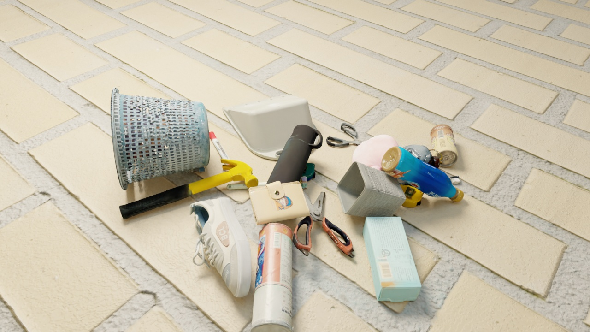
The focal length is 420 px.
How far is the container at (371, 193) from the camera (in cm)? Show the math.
Edge pixels: (337, 193), (404, 193)
Real size ≈ 14.5 cm
Apparent size = 404 − 337 = 67 px
Depth = focal length × real size ÷ apparent size = 420 × 14.5 ÷ 67 = 90.9 cm
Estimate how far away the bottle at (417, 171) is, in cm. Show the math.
Edge pixels: (384, 154), (460, 200)
Real size ≈ 19.8 cm
Apparent size = √((460 − 384)² + (200 − 154)²) = 89 px
Depth = focal length × real size ÷ apparent size = 420 × 19.8 ÷ 89 = 93.4 cm
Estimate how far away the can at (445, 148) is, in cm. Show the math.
Edge pixels: (437, 124), (448, 167)
Real size ≈ 11.4 cm
Apparent size = √((448 − 437)² + (167 − 124)²) = 44 px
Depth = focal length × real size ÷ apparent size = 420 × 11.4 ÷ 44 = 108.8 cm
